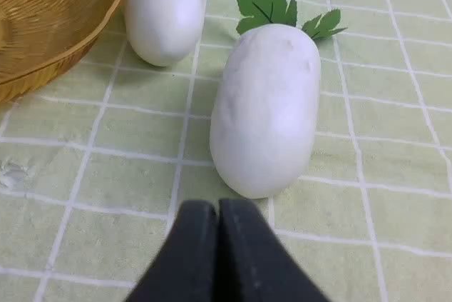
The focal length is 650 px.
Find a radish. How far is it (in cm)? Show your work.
Location: (266, 99)
Opposite edges: (221, 81), (318, 99)
Apparent size = sqrt((318 - 221)^2 + (99 - 81)^2) = 99 px
Physical size: about 5.3 cm
Depth = focal length * physical size / apparent size = 650 * 5.3 / 99 = 34.8 cm
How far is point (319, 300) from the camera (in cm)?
8.2
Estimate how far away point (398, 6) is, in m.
0.53
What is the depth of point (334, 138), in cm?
37.8
